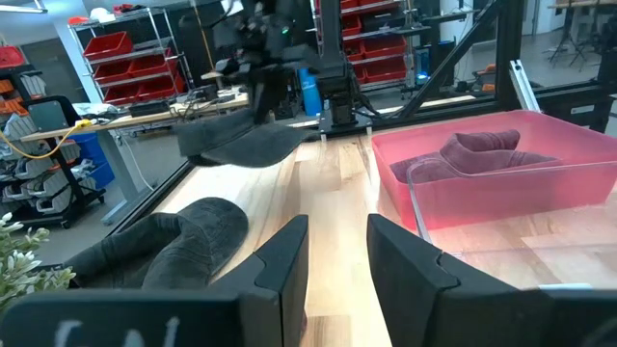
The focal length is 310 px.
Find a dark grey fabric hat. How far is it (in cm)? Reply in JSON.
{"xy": [226, 140], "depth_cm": 42.6}
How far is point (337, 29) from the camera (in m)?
0.644
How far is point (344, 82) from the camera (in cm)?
68.3
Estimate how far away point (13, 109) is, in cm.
254.1
